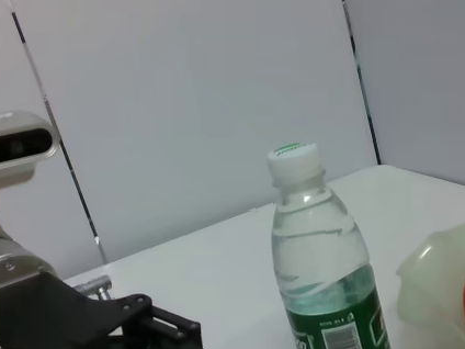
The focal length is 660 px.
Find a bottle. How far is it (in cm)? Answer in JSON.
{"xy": [325, 276], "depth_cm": 38.9}
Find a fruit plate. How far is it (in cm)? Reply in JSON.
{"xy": [434, 272], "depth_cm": 50.1}
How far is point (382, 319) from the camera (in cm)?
41.5
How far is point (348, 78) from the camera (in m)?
0.913
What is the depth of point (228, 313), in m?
0.623
